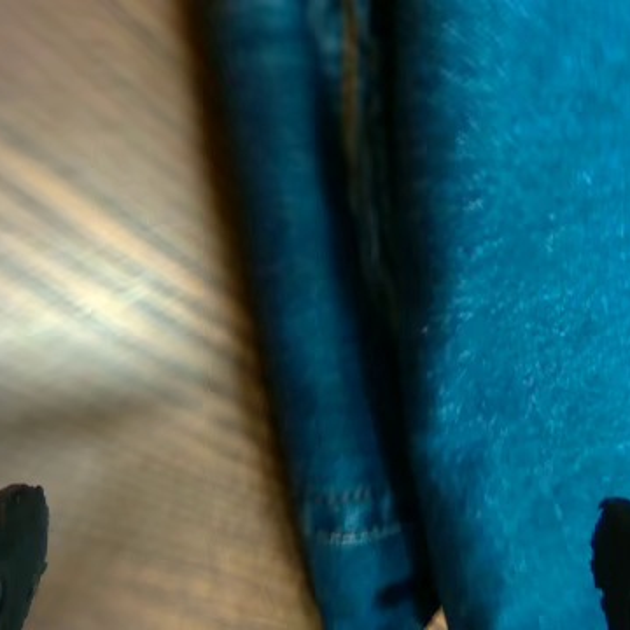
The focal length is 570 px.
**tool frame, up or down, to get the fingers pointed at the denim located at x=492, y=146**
Up.

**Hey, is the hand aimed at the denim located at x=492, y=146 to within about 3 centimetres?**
No.

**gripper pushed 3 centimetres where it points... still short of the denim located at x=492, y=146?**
Yes.

